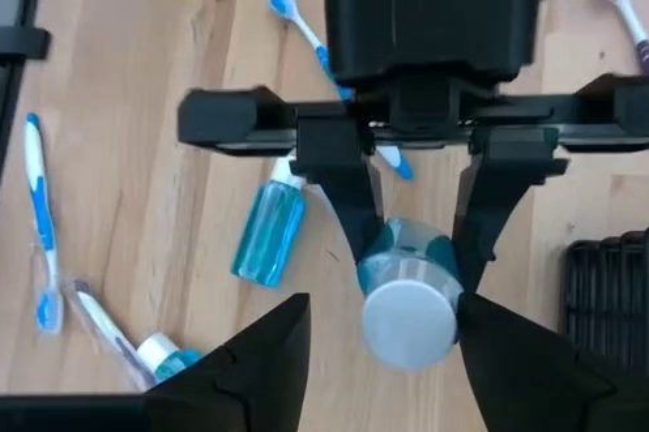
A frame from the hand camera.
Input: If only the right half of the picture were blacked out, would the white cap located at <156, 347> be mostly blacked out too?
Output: No
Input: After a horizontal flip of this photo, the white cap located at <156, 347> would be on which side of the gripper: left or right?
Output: Right
